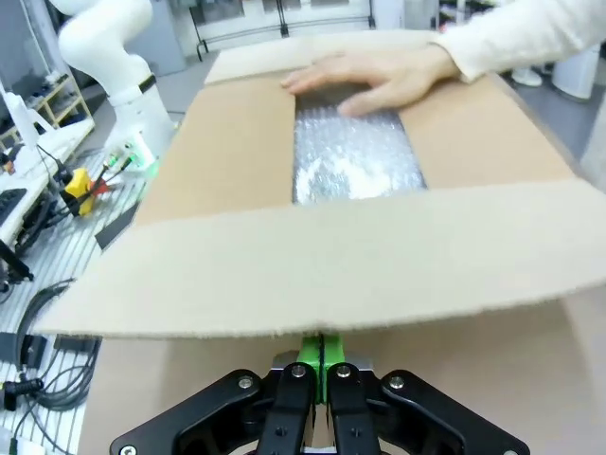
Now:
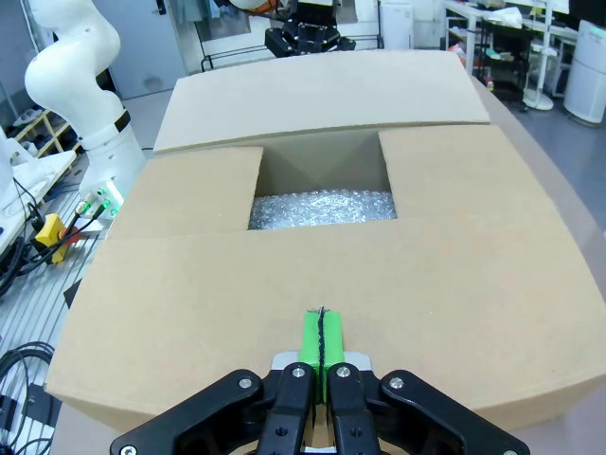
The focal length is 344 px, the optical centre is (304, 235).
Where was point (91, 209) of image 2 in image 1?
[117, 163]
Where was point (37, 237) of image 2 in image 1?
[66, 188]
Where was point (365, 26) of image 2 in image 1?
[356, 8]
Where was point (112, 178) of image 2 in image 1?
[140, 132]
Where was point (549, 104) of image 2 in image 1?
[538, 81]
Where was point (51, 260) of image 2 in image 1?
[78, 211]
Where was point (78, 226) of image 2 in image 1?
[105, 178]
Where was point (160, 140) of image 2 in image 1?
[211, 75]
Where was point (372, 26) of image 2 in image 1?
[363, 8]
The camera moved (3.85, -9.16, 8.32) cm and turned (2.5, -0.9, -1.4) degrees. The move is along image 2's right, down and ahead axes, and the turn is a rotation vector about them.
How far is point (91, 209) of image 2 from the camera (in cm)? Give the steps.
In image 1: (117, 163)
Lens distortion: too large to triangulate
Depth by eye ≈ 62.7 cm
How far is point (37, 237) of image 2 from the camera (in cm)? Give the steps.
In image 1: (66, 188)
Lens distortion: too large to triangulate
Depth by eye ≈ 55.7 cm
